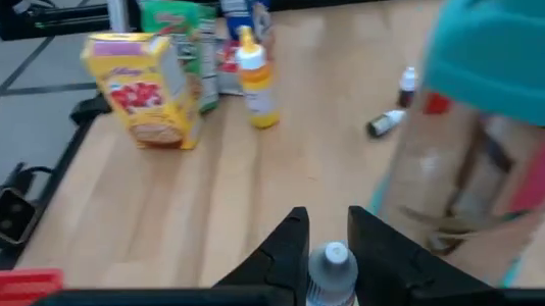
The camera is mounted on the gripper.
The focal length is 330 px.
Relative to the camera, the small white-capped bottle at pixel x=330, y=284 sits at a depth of 84 millimeters.
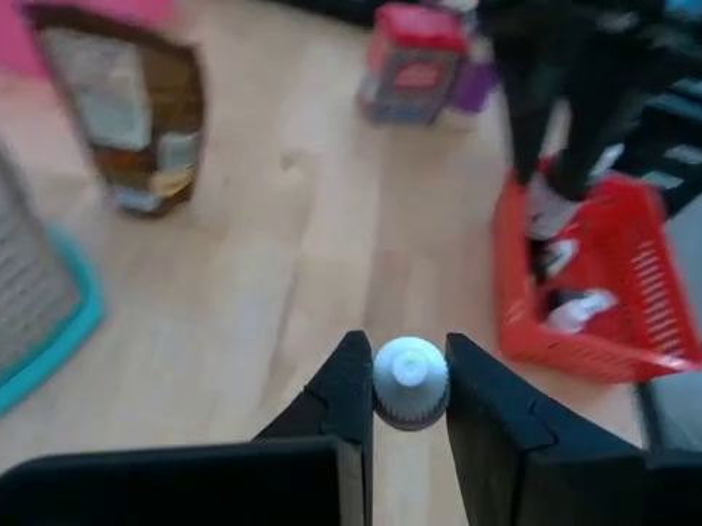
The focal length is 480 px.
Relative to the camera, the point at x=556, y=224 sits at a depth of 317 millimeters.
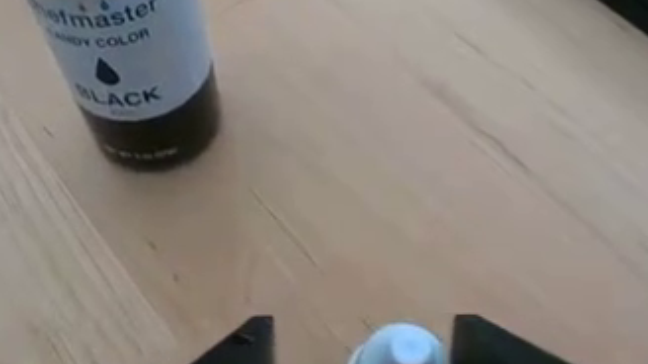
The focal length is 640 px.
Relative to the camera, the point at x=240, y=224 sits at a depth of 156 millimeters.
